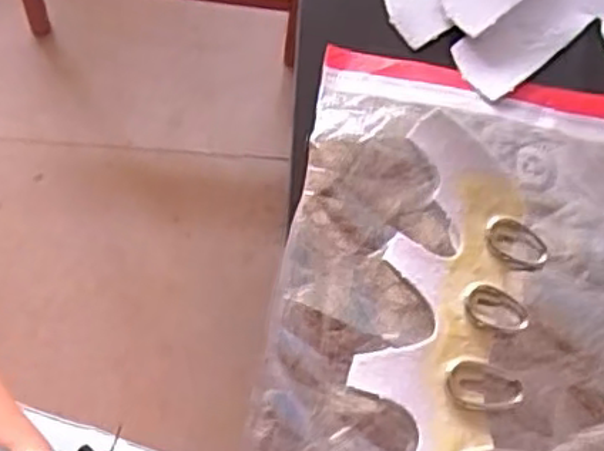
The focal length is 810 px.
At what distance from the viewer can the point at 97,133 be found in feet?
4.072

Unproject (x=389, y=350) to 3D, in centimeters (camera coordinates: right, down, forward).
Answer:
(3.6, 5.2, 33.4)

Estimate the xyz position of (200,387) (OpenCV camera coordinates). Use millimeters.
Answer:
(-129, 205, 1014)

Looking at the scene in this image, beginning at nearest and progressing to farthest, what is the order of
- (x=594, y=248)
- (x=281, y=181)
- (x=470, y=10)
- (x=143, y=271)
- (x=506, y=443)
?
(x=506, y=443), (x=594, y=248), (x=470, y=10), (x=143, y=271), (x=281, y=181)

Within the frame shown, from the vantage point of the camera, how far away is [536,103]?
1.311 feet

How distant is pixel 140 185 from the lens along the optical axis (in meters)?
1.169

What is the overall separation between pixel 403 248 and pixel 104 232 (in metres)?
0.847

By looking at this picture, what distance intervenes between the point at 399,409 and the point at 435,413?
0.014 metres

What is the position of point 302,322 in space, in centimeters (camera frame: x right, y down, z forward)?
(0.0, 4.0, 33.8)

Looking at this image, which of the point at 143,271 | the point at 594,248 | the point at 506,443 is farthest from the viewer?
the point at 143,271

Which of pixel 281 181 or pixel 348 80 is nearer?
pixel 348 80

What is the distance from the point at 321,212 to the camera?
36.4 centimetres

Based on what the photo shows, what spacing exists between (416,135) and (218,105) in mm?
900

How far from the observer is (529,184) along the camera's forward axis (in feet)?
1.237

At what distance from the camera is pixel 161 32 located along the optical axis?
125.5cm

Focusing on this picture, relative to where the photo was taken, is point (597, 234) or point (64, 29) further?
point (64, 29)

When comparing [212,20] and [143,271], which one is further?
[212,20]

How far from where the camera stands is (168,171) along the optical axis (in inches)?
46.50

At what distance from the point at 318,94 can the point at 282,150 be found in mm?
847

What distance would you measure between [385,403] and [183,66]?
3.292 ft

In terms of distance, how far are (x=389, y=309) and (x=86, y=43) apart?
1060 mm

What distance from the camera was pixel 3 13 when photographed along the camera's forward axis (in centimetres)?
126.2

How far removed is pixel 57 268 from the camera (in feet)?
3.528
